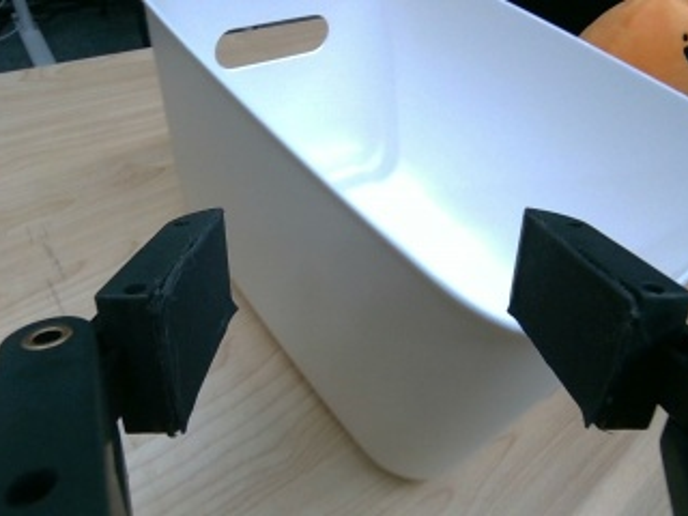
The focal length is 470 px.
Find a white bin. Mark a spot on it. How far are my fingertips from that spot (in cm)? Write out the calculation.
Where the fingertips would meet: at (366, 238), depth ≈ 10.8 cm
White bin: at (373, 147), depth ≈ 36.8 cm
Ahead = object depth − fingertip depth = 36.8 − 10.8 = 26.0 cm
Right of the fingertips ≈ 1.6 cm
Down from the fingertips ≈ -8.3 cm
Distance = √(ahead² + right² + down²) = √(26.0² + 1.6² + (-8.3)²) = 27.3 cm
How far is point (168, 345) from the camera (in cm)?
7.5
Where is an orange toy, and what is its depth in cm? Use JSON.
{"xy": [658, 33], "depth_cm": 35.5}
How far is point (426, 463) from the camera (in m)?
0.198
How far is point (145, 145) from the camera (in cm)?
36.6
